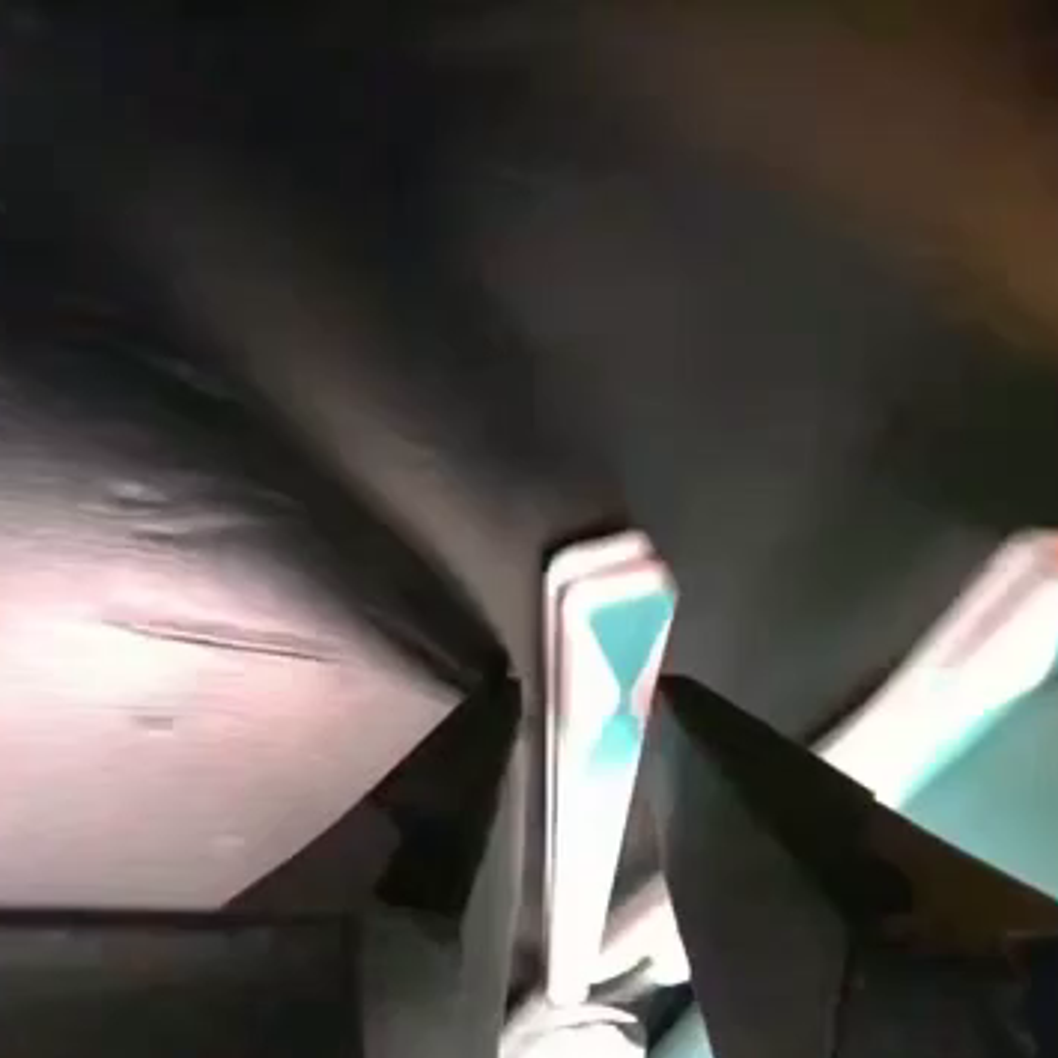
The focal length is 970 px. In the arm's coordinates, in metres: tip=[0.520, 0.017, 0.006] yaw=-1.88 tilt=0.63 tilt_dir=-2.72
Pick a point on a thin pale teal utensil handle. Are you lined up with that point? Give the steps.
Thin pale teal utensil handle: pixel (594, 645)
Going straight down, the gripper lands at: (580, 714)
Offset right in the image ≈ 0.001 m
Offset up in the image ≈ 0.012 m
Image right, in the arm's axes = (cos(yaw), sin(yaw)) = (cos(-1.88), sin(-1.88)) = (-0.304, -0.953)
Image up, in the arm's axes = (-sin(yaw), cos(yaw)) = (0.953, -0.304)
Move = offset right * image right + offset up * image up = 0.001 * (-0.304, -0.953) + 0.012 * (0.953, -0.304) = (0.011, -0.005) m
Target = tip + move = (0.520, 0.017) + (0.011, -0.005) = (0.531, 0.012) m
Length of the move = sqrt(0.011^2 + (-0.005)^2) = 0.012 m
Lined up (within 0.02 m)? 0.012 < 0.02, so yes
